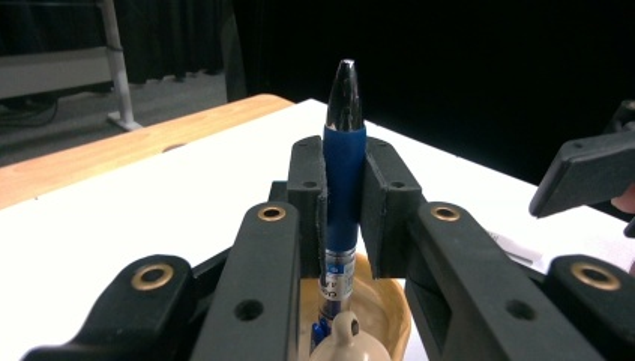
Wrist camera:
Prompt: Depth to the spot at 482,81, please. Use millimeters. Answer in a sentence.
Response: The distance from the camera to the spot at 482,81 is 733 mm.

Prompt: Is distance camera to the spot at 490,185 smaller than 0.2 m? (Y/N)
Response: N

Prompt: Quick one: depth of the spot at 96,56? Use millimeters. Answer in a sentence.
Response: The spot at 96,56 lies at roughly 1438 mm from the camera.

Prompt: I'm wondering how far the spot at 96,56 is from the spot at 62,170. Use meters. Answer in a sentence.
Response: Going straight from the spot at 62,170 to the spot at 96,56 covers 1.434 m.

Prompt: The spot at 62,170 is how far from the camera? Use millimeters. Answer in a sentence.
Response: The z-distance from the camera to the spot at 62,170 is 326 mm.

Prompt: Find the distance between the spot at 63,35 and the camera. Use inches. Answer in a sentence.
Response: Seen from the camera, the spot at 63,35 lies at a depth of 62.7 in.

